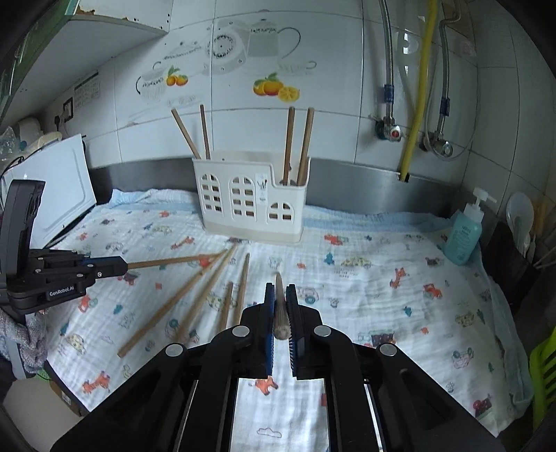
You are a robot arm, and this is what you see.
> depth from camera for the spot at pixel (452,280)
28.4 centimetres
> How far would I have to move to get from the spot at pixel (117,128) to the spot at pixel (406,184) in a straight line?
79.5 centimetres
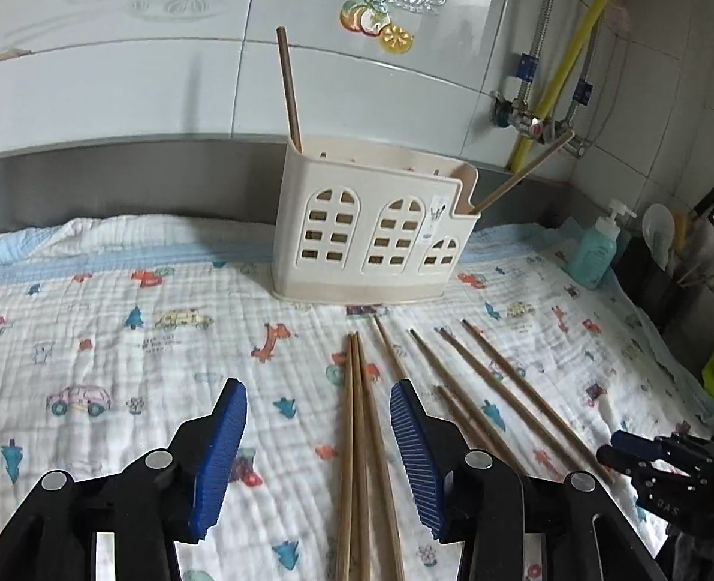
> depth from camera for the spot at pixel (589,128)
58.9 centimetres
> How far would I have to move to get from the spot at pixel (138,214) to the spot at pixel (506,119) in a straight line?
51.7 centimetres
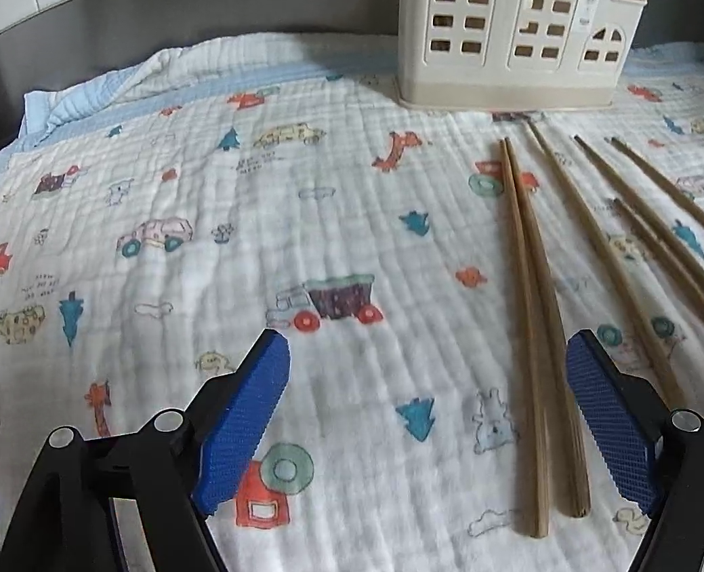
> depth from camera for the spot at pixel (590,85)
26.5 centimetres
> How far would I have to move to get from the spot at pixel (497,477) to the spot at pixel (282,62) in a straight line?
35.1 centimetres
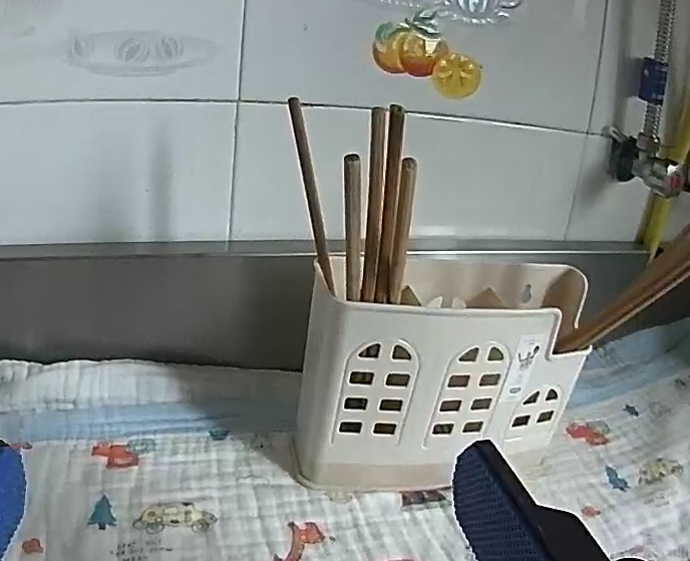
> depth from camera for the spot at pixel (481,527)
10.5 centimetres
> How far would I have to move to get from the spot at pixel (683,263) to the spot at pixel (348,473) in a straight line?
24.9 centimetres
